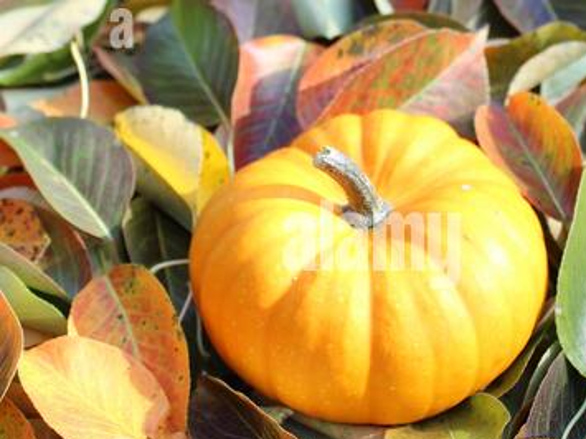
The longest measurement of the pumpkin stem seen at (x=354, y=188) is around 1.0 inches.
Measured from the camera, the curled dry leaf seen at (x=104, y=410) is 18.2 inches away.
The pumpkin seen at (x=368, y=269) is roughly 3.6 inches across.
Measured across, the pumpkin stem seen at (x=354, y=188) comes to 0.3 inches.
